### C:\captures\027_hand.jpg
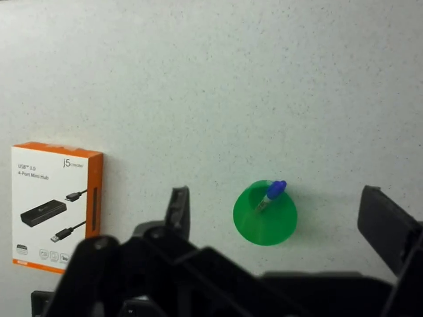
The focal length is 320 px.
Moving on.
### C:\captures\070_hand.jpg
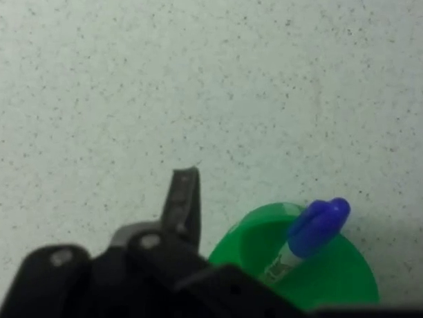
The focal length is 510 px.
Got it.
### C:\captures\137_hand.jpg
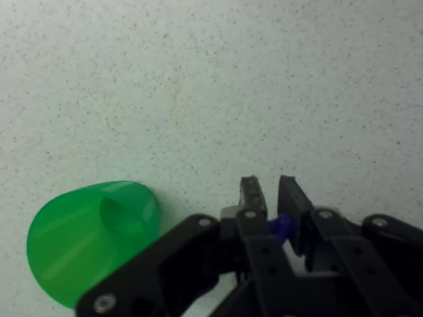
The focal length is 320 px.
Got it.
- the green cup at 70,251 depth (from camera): 19.4 cm
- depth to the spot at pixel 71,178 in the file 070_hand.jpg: 30.9 cm
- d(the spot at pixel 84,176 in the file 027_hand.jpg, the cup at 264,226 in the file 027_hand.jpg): 27.0 cm
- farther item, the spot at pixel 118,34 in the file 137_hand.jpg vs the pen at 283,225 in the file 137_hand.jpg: The spot at pixel 118,34 in the file 137_hand.jpg
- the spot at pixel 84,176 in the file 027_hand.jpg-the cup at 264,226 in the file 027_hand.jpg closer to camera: The cup at 264,226 in the file 027_hand.jpg
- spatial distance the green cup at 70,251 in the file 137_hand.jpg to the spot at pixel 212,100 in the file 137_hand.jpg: 14.6 cm
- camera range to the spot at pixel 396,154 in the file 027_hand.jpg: 43.5 cm
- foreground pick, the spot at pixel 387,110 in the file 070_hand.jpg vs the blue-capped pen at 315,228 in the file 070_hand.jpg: The blue-capped pen at 315,228 in the file 070_hand.jpg
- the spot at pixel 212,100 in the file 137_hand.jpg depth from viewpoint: 25.3 cm
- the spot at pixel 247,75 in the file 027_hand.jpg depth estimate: 44.8 cm
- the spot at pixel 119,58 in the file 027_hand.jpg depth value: 47.6 cm
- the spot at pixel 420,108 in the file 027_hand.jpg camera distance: 41.9 cm
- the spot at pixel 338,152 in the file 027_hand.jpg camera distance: 44.7 cm
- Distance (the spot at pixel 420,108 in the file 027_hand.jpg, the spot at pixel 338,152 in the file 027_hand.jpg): 11.3 cm
